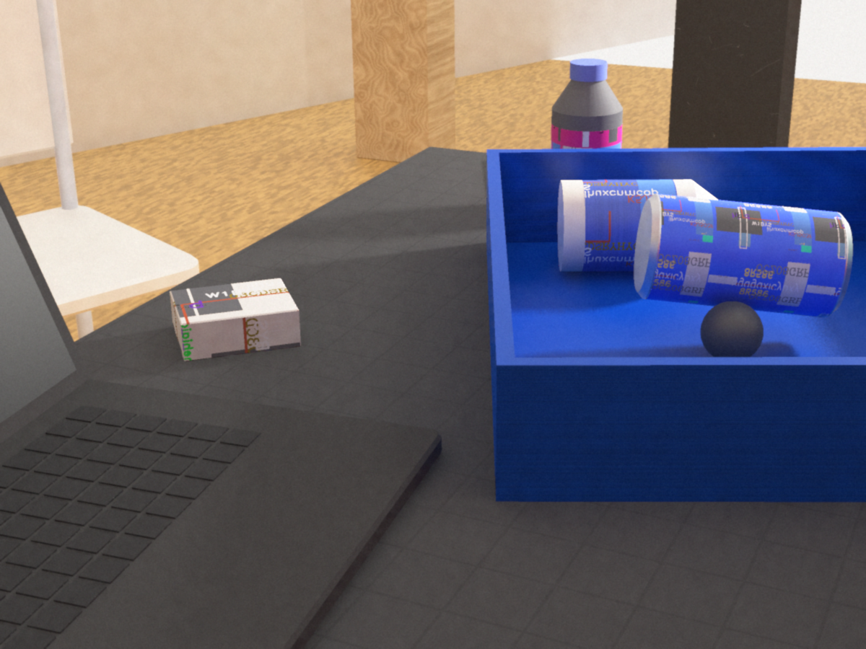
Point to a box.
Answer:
(234, 319)

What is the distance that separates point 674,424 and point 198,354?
324 mm

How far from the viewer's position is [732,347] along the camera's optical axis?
0.777 meters

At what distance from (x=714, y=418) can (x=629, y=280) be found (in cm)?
31.0

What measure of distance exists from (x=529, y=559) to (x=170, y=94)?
4.169 m

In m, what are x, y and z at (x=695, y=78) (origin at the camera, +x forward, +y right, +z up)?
(2.407, 0.485, 0.456)

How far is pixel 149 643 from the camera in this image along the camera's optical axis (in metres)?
0.527

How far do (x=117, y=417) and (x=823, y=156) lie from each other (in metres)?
0.565

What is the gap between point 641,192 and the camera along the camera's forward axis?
91.5cm

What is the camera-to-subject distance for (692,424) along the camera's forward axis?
63.2 centimetres

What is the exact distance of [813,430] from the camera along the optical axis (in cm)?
63.2

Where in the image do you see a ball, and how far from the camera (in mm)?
[732,330], 775 mm

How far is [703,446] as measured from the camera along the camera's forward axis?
637 mm

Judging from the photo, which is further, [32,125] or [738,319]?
[32,125]

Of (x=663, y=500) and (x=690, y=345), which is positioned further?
(x=690, y=345)

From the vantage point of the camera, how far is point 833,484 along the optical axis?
643 millimetres

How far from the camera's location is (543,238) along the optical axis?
3.310 ft

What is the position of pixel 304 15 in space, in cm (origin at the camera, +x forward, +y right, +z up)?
(482.8, -47.8, 114.8)

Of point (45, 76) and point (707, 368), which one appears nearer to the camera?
point (707, 368)
